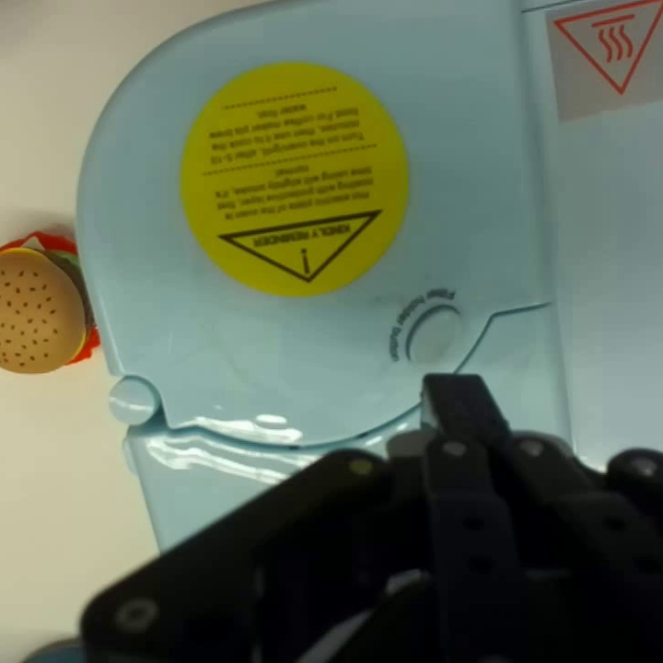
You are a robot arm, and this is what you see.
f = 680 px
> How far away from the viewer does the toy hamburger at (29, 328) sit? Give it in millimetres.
355
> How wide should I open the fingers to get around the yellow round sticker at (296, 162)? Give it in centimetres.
6.4
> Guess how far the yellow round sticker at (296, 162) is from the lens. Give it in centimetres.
19.0
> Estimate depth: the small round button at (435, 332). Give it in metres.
0.199
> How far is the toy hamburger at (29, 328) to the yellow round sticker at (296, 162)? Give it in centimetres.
22.5
